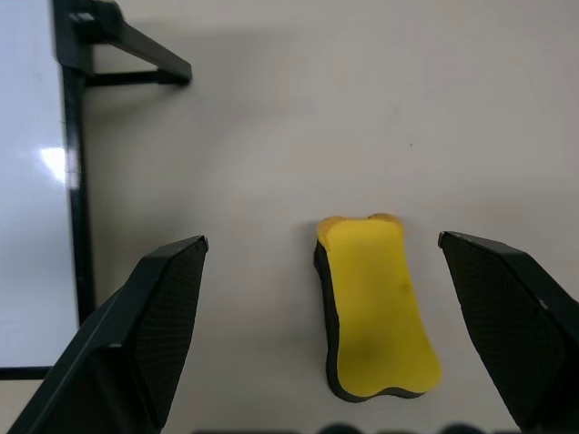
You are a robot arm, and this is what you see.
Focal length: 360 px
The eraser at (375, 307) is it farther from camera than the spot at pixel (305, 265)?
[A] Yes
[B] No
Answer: B
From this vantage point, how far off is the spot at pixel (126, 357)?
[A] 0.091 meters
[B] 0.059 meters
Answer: B
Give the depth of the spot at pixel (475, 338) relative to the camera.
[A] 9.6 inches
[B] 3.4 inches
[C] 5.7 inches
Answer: B
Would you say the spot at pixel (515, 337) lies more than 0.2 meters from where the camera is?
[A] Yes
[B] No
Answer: B
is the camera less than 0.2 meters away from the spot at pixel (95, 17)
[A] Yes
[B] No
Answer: A
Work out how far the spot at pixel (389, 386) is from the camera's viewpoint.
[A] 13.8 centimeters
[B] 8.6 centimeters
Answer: A
